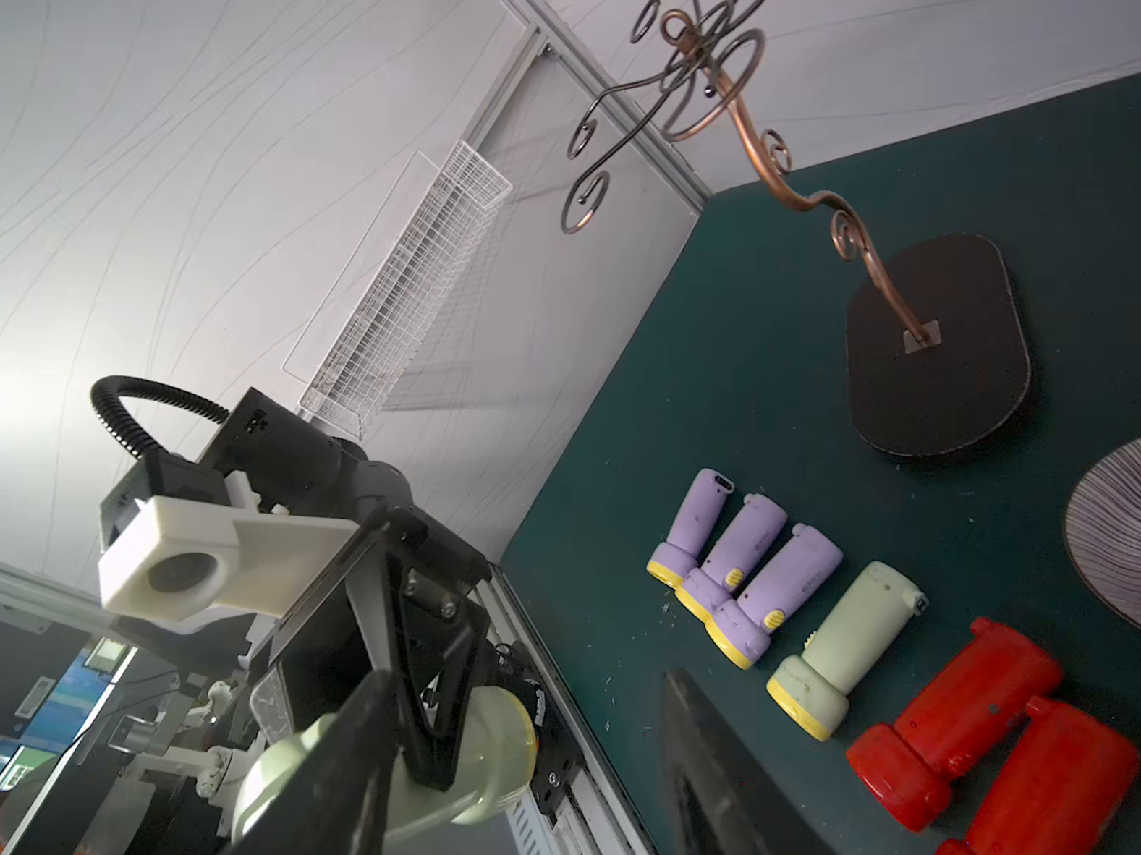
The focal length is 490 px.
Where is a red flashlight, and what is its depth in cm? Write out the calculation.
Location: (909, 757)
Edge pixels: (878, 797), (1031, 642)
Size in pixels = √((1031 − 878)² + (797 − 642)²) = 218 px
Real size ≈ 11.9 cm
Depth = focal length × real size ÷ size in pixels = 490 × 11.9 ÷ 218 = 26.7 cm
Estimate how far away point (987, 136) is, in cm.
49.3
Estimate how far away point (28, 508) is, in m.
0.637
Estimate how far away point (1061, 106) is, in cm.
44.8
